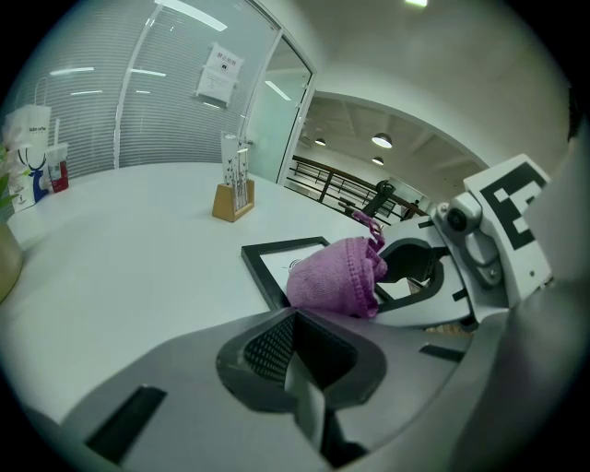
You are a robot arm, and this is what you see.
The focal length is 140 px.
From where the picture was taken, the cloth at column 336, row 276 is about 8.4 cm away.
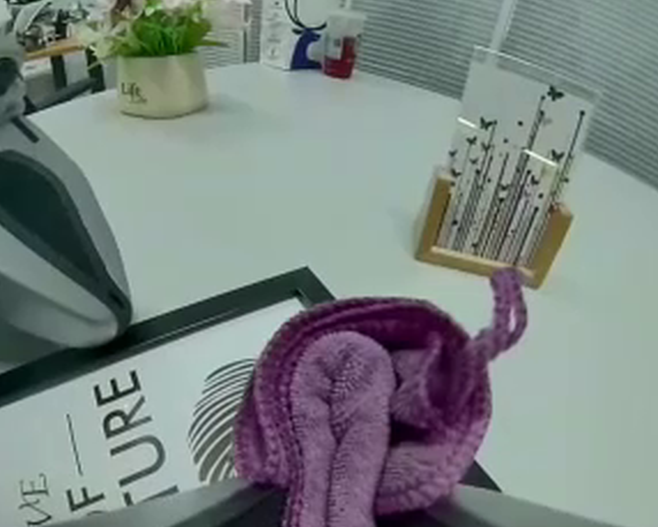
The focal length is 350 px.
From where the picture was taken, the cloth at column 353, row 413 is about 8.8 cm away.
